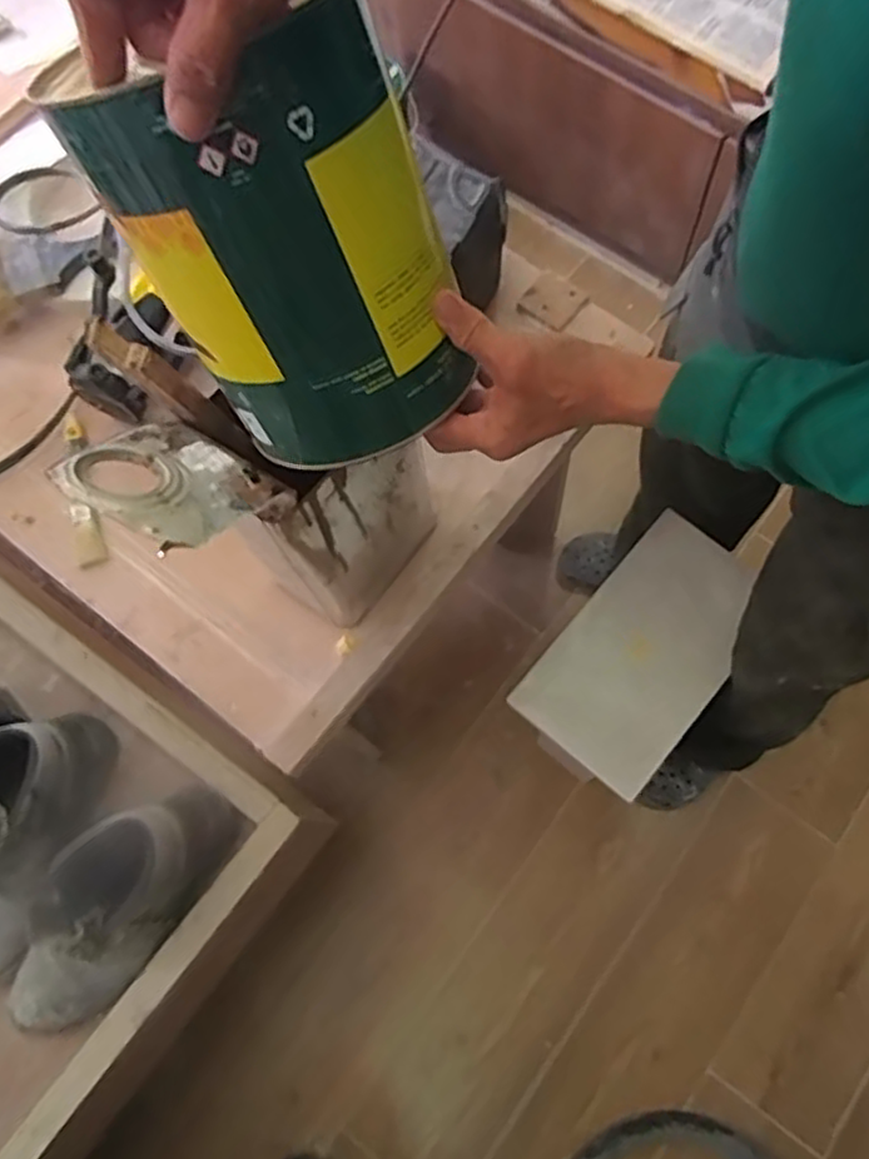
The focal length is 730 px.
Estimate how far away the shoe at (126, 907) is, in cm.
75.0
